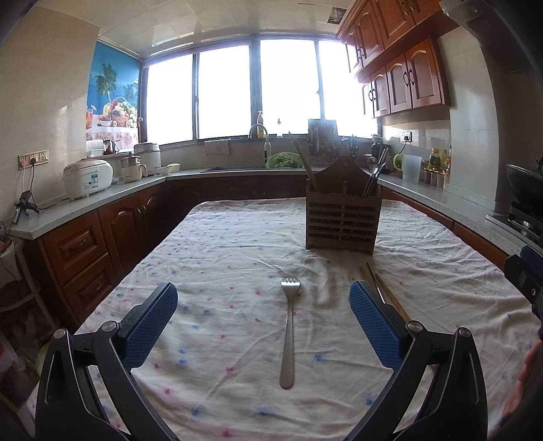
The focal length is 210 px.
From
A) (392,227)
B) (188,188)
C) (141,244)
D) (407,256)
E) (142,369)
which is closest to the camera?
(142,369)

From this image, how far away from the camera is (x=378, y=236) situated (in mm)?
448

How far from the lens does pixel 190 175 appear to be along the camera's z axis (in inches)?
56.14

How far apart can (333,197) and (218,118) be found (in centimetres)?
201.9

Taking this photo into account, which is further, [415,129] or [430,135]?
[415,129]

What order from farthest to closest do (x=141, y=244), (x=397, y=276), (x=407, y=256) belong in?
1. (x=141, y=244)
2. (x=407, y=256)
3. (x=397, y=276)

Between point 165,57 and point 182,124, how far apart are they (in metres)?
0.951

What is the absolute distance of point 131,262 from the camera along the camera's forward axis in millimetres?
1051

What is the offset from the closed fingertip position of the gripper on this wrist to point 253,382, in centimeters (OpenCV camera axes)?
(-0.7, 11.4, 2.3)

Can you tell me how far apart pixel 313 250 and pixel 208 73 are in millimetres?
2301

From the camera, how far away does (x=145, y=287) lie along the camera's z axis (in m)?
0.291

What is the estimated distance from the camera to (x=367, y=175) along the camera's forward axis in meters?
0.387

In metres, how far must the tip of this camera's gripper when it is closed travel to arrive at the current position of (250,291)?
0.173

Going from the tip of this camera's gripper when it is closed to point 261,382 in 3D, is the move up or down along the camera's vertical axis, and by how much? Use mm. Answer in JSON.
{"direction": "down", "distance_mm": 114}

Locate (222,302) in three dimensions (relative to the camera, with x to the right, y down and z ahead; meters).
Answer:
(-0.052, 0.109, 0.268)

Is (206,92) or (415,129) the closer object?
(415,129)

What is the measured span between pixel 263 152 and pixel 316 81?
100.0 cm

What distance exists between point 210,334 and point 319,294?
0.516 ft

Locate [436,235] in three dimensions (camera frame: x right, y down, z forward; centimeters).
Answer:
(47.2, 3.4, 41.4)

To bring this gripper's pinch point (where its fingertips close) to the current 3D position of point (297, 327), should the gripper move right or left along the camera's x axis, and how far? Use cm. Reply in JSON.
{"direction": "right", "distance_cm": 4.3}

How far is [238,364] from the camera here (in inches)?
6.82

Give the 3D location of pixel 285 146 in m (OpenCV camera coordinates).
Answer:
(0.225, -0.702, 1.827)

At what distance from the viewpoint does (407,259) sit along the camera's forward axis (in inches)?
13.35

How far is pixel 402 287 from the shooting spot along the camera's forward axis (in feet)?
0.868

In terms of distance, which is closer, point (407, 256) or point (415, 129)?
point (407, 256)

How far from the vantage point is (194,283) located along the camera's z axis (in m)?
0.309

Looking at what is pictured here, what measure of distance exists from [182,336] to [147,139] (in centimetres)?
250.1
